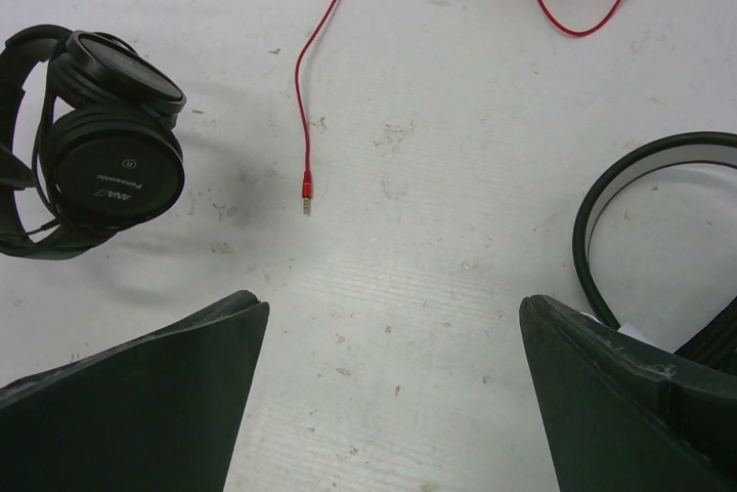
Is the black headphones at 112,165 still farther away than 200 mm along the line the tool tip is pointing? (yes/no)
no
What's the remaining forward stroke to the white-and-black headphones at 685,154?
around 151 mm
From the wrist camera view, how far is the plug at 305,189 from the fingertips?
around 239 mm
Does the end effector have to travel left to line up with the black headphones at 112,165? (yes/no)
yes
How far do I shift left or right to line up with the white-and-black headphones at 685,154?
right by 193 mm
